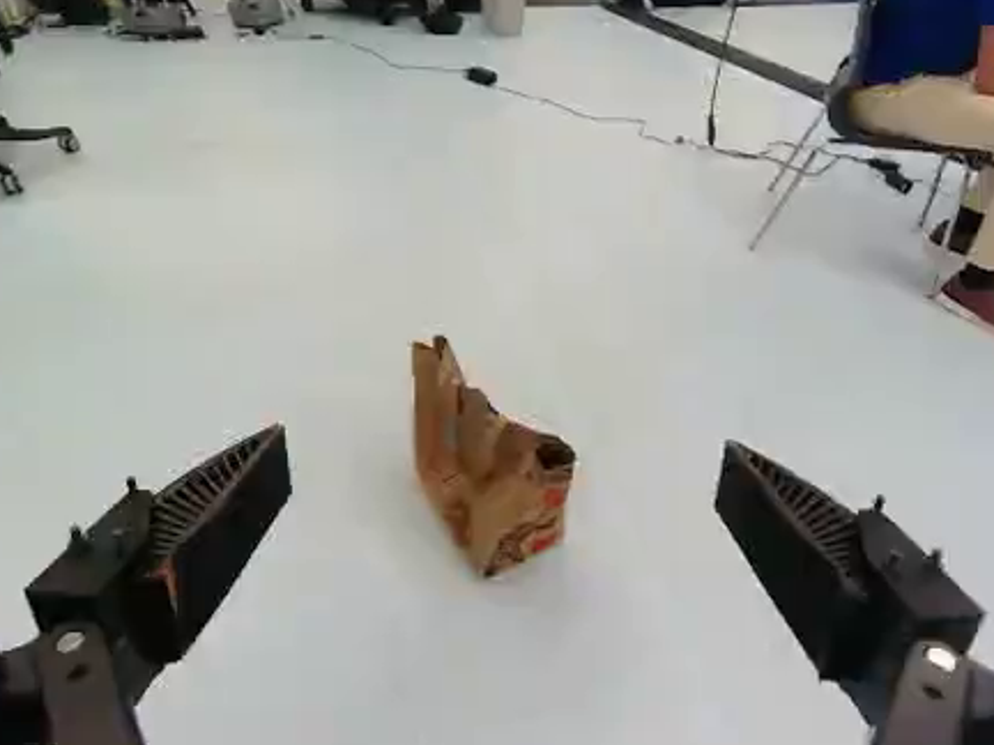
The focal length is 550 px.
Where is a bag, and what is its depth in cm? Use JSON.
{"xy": [493, 474], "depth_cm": 92.8}
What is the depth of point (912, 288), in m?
1.729
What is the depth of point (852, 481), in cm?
117.5
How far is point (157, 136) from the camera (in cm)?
246.1
